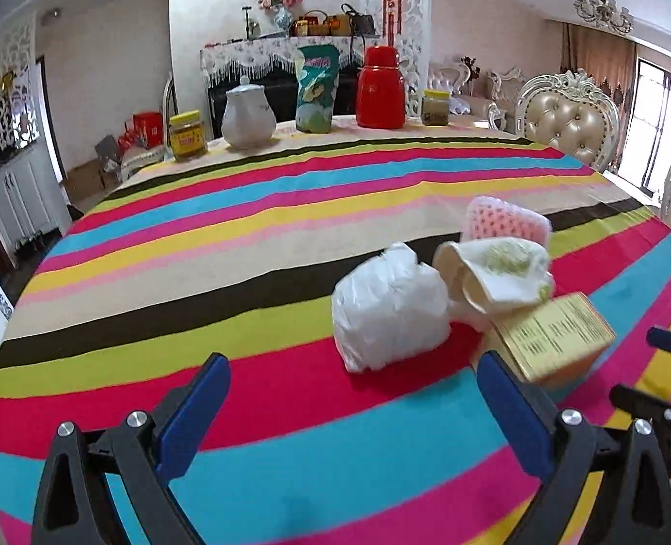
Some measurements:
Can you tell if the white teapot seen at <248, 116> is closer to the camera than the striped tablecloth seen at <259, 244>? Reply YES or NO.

NO

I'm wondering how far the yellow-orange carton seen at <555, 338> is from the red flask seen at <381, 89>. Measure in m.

0.734 meters

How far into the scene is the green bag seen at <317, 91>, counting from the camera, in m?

0.637 meters

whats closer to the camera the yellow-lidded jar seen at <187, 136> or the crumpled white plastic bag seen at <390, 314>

the crumpled white plastic bag

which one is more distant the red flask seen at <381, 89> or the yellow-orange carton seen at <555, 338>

the red flask

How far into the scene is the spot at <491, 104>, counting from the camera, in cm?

258.1 centimeters

